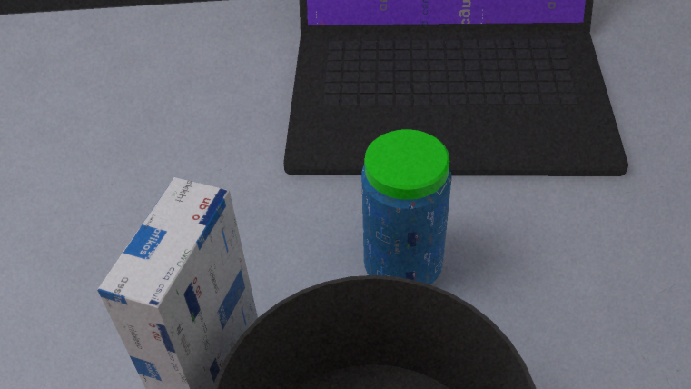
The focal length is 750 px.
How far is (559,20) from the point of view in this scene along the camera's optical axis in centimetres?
86.0

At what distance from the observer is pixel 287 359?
0.545 m

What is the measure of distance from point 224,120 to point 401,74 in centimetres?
19.9

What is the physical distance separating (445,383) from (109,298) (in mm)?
270

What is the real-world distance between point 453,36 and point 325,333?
446mm

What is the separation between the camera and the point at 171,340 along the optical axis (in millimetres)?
446

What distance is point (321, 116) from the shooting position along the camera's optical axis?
30.73 inches

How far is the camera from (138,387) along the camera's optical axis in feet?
1.935

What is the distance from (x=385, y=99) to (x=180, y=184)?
35.7 centimetres

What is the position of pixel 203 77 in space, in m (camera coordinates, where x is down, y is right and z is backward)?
(-0.132, -0.161, -0.851)

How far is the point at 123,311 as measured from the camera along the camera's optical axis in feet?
1.438

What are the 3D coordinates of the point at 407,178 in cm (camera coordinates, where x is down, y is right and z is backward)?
(-1.2, 4.5, -54.9)

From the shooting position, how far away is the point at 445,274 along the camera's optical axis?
0.654 m

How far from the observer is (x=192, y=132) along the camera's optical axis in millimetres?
790

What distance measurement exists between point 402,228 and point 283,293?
135 mm

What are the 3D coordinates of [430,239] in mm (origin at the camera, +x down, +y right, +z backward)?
(35, 67, -591)

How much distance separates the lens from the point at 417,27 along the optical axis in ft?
2.859
